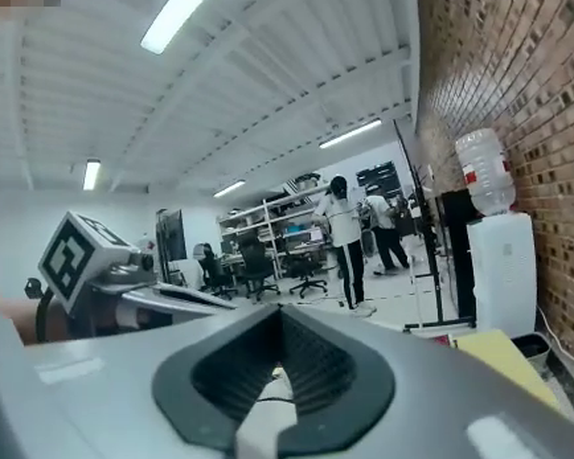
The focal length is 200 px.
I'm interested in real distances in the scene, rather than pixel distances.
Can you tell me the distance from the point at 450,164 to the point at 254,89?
2684mm

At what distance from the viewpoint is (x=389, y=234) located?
305.3 centimetres

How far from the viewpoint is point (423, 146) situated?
10.327 ft

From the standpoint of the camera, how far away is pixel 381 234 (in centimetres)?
310.1

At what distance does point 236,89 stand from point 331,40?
129.2 centimetres

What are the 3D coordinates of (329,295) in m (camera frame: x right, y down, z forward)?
(0.639, 0.993, 2.910)

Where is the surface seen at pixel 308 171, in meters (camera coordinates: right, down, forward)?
(0.527, -1.382, 4.580)

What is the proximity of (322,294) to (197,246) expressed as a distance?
8.156 ft

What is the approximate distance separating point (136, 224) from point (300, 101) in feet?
13.807

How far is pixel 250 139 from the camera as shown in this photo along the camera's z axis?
3179 millimetres

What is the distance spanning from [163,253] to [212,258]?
111.5 cm

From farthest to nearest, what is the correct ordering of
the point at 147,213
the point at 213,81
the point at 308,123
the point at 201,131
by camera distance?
1. the point at 147,213
2. the point at 308,123
3. the point at 201,131
4. the point at 213,81

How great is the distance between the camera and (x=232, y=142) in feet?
11.056

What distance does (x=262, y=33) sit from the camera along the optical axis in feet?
4.516

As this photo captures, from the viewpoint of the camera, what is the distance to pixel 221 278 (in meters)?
3.918

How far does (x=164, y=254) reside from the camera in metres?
2.800

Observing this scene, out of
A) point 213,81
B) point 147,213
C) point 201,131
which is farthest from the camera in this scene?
point 147,213

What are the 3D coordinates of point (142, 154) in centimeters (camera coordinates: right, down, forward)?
(-258.6, -128.9, 289.5)

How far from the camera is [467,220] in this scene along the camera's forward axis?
1201mm

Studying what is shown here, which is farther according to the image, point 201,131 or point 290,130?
point 290,130

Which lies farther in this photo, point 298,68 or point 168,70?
point 298,68

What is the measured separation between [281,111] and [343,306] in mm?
2927

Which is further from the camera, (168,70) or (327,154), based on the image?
(327,154)
